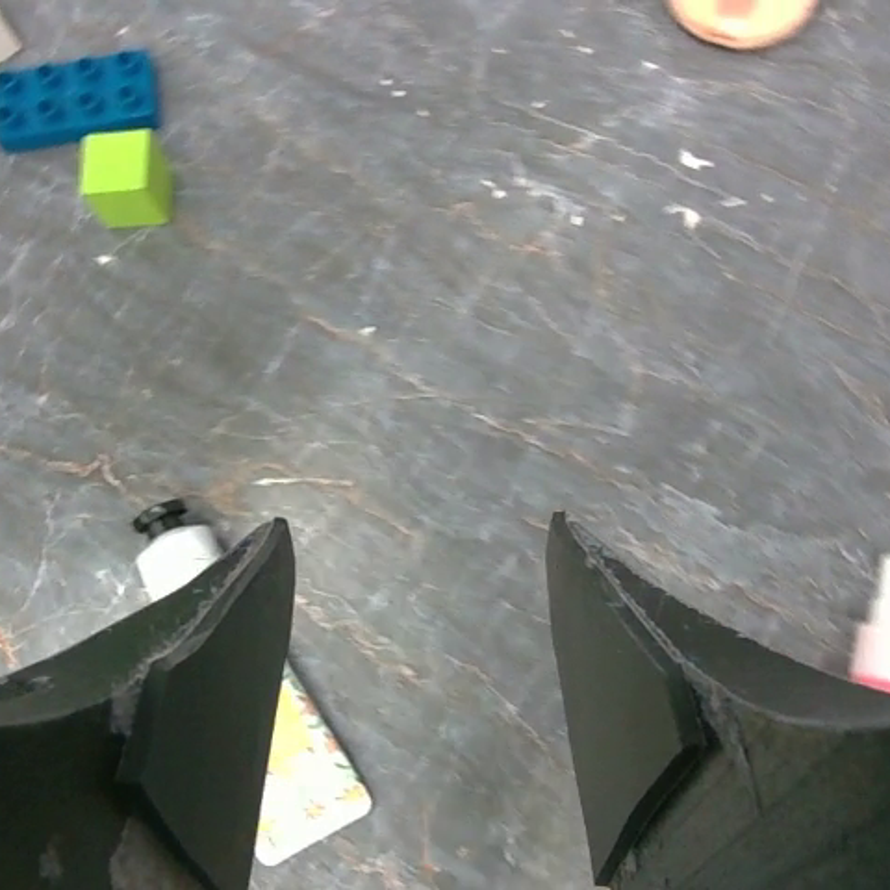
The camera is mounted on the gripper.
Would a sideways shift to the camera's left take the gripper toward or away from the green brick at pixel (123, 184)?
toward
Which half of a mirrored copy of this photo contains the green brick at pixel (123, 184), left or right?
right
